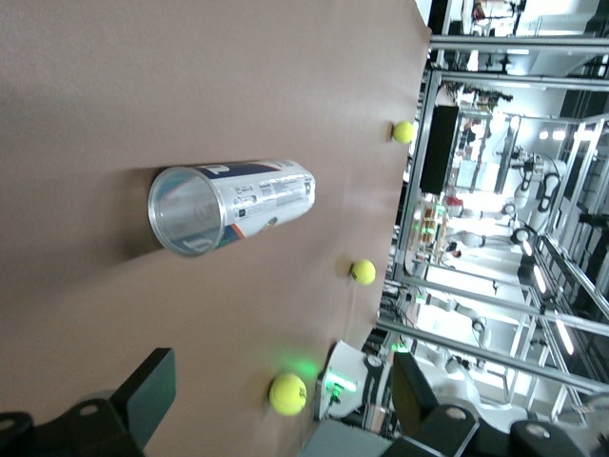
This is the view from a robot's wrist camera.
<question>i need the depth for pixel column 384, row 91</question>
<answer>962 millimetres</answer>
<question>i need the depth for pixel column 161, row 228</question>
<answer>320 millimetres</answer>
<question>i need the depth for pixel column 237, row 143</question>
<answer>411 millimetres</answer>
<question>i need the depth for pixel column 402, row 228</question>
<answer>2191 millimetres</answer>
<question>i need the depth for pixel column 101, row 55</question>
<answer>246 millimetres</answer>
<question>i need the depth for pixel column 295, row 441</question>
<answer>889 millimetres</answer>
